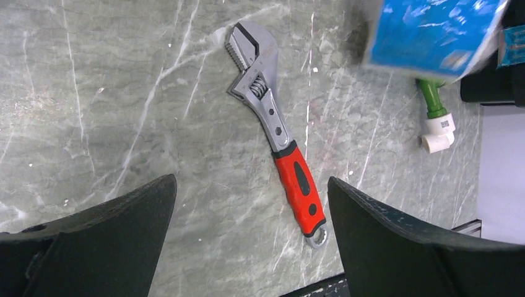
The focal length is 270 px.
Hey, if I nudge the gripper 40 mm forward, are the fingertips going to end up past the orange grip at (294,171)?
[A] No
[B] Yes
[A] No
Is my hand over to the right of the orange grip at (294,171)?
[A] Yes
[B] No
[B] No
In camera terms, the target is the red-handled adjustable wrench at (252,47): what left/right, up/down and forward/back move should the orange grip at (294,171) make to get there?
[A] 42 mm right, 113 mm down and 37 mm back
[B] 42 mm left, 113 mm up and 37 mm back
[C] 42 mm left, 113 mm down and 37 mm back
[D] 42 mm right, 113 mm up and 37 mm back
[B] 42 mm left, 113 mm up and 37 mm back
